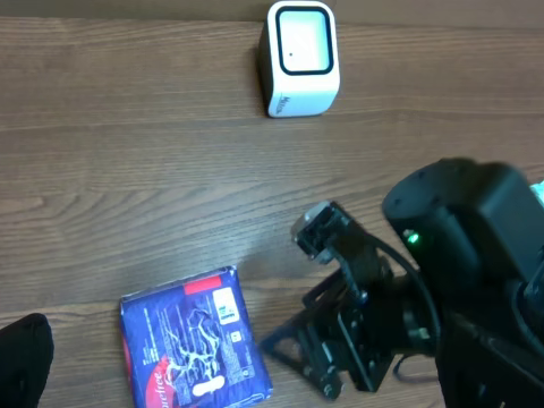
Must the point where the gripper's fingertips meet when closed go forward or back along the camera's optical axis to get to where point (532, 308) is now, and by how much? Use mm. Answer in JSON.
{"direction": "forward", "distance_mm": 98}

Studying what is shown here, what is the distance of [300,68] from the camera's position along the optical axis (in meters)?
0.456

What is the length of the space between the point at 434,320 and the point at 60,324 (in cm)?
34.7

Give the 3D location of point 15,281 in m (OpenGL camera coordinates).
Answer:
(-0.270, -0.082, -0.362)

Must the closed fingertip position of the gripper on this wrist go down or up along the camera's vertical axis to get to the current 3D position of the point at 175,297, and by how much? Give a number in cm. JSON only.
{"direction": "down", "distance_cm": 5.5}

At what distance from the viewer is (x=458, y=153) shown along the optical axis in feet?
1.865

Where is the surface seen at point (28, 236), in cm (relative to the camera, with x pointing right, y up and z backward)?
(-26.6, -3.5, -37.8)

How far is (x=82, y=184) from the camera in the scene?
0.410 metres

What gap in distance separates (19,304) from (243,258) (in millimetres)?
242

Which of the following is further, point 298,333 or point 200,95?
point 200,95

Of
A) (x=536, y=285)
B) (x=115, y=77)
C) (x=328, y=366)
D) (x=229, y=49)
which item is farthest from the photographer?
(x=229, y=49)

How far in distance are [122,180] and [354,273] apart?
291 mm

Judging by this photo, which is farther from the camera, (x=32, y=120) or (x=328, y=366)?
(x=32, y=120)

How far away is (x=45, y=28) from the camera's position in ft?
1.493

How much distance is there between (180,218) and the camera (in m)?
0.429

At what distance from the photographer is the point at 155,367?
32.0 centimetres

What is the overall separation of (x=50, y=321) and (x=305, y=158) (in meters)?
0.356

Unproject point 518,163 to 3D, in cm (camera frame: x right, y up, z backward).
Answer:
(37.4, 6.1, -59.3)

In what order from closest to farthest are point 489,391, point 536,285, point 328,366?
point 489,391 → point 536,285 → point 328,366

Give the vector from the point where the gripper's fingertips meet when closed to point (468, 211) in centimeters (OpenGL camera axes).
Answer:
(10.7, 3.0, -9.7)

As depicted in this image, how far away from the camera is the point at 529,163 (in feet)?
1.963

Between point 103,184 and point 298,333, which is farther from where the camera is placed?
point 103,184

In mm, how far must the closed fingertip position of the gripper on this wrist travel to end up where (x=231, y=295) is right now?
274

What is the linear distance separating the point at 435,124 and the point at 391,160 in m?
0.106

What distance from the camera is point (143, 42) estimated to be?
48.6 centimetres

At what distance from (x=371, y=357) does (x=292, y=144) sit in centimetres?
30.0

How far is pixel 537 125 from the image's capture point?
630 millimetres
